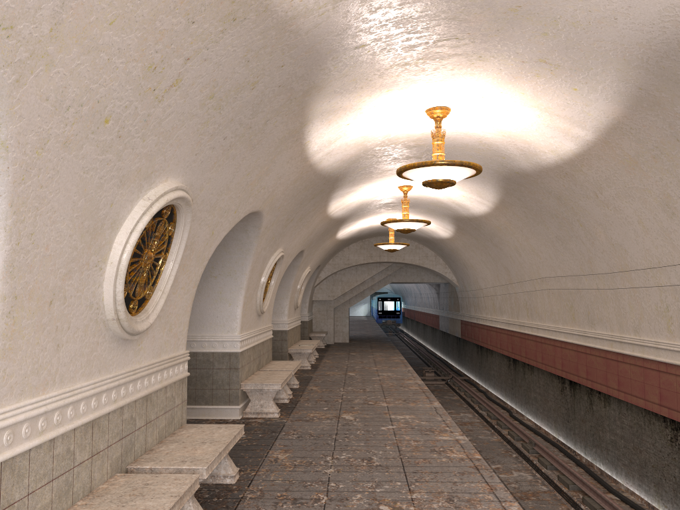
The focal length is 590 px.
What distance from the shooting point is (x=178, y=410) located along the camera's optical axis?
5.73 metres

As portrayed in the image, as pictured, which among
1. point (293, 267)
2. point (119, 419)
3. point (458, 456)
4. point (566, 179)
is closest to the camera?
point (119, 419)

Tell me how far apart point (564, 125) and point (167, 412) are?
515 cm

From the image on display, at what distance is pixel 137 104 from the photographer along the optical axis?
129 inches

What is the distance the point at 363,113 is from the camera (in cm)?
661

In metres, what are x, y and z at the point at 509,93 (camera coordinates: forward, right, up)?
(6.30, 1.81, 1.72)

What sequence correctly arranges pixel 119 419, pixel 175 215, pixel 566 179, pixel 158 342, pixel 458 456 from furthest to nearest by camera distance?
pixel 566 179 → pixel 458 456 → pixel 158 342 → pixel 175 215 → pixel 119 419

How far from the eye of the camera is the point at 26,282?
9.76ft

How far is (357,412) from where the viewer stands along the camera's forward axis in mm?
9168

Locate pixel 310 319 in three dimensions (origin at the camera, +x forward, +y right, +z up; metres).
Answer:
(21.53, -1.08, -2.37)

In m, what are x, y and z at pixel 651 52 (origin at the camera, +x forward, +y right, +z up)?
(4.63, 2.45, 1.60)

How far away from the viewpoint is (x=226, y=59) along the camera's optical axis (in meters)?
3.75

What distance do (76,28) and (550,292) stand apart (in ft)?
34.5

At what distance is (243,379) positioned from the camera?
8989 millimetres

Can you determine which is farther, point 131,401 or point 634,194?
point 634,194

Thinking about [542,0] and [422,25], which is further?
[422,25]

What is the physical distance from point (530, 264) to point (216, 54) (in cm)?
976

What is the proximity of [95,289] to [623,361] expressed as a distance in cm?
749

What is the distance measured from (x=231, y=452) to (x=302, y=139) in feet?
11.9

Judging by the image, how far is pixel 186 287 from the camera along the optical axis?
18.9 ft

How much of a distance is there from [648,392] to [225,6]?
727cm

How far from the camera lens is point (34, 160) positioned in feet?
8.90

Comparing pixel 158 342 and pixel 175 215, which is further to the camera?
pixel 158 342
